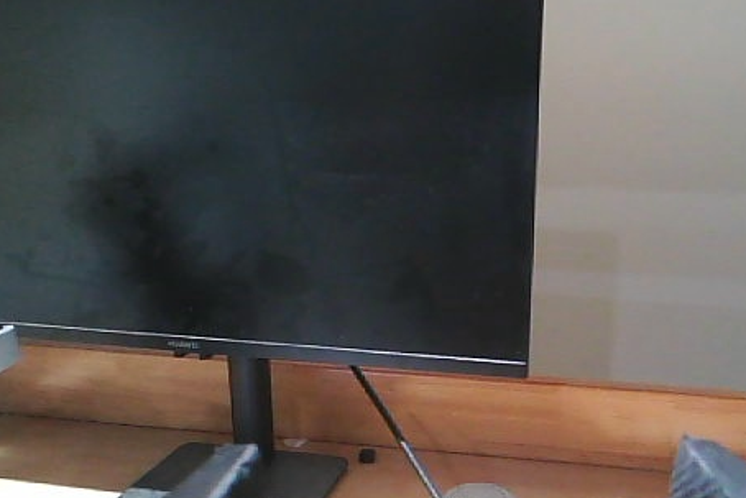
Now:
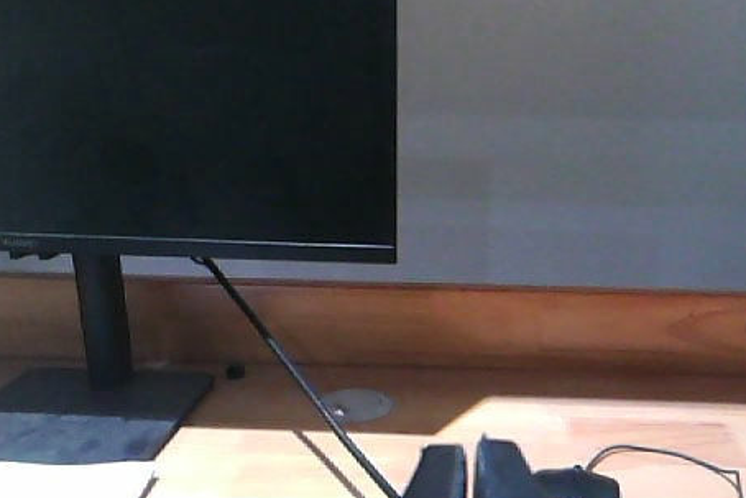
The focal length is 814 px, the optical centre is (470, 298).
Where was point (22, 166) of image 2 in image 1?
[189, 276]
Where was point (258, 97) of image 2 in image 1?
[403, 219]
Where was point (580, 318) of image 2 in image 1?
[713, 421]
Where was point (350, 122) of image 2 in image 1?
[489, 243]
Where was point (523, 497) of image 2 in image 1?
on the gripper
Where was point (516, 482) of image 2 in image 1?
on the gripper
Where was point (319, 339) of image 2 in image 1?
[447, 427]
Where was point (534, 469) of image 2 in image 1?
out of view
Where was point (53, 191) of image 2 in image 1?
[215, 299]
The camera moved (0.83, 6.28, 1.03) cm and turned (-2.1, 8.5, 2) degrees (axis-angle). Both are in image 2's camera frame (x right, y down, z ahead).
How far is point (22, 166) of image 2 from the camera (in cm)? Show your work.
In image 1: (189, 276)
Lens distortion: small
Without the rotation = (189, 276) rotated by (2.1, -8.5, -2) degrees = (44, 256)
Shift in y = 256 − 166 = 90 px
Pixels from centre = 256 − 298 = -42 px
Depth = (focal length × move down − pixels from centre × move ahead) / shift = (814 × 6.28 − (-42) × 1.03) / 90 = (5111.92 − (-43.26)) / 90 = 5155.18 / 90 = 57.3 cm
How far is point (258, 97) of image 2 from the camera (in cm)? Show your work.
In image 1: (403, 219)
Lens distortion: small
Without the rotation = (403, 219) rotated by (2.1, -8.5, -2) degrees = (275, 191)
Shift in y = 191 − 97 = 94 px
Pixels from centre = 191 − 298 = -107 px
Depth = (focal length × move down − pixels from centre × move ahead) / shift = (814 × 6.28 − (-107) × 1.03) / 94 = (5111.92 − (-110.21)) / 94 = 5222.13 / 94 = 55.6 cm
